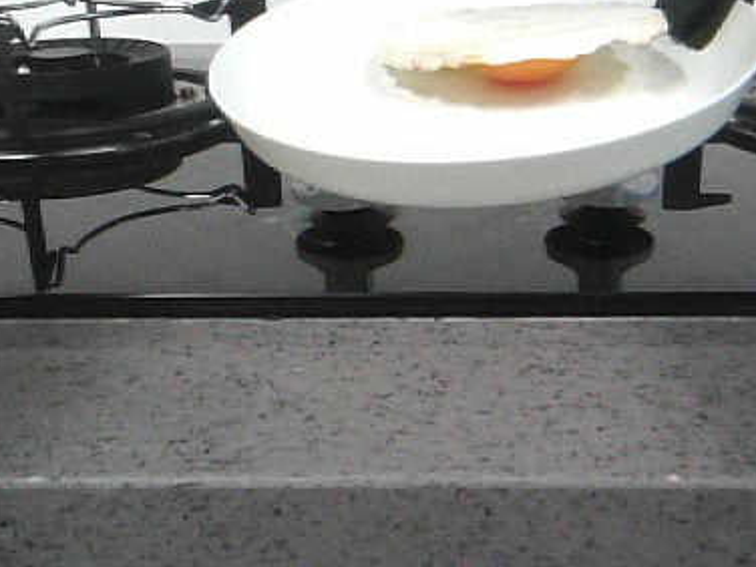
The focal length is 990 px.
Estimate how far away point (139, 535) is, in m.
0.238
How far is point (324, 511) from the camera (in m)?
0.234
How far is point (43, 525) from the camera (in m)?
0.237
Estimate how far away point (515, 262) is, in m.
0.856
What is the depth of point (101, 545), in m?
0.239
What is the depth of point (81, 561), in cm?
24.2
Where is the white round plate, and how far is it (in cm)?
(300, 67), 37.8 cm
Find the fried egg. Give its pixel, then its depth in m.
(515, 45), 0.303 m
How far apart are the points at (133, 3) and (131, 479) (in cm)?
63.9
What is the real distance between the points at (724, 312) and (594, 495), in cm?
10.2
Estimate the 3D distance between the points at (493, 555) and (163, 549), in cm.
8.0
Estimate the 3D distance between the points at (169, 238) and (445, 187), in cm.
63.2
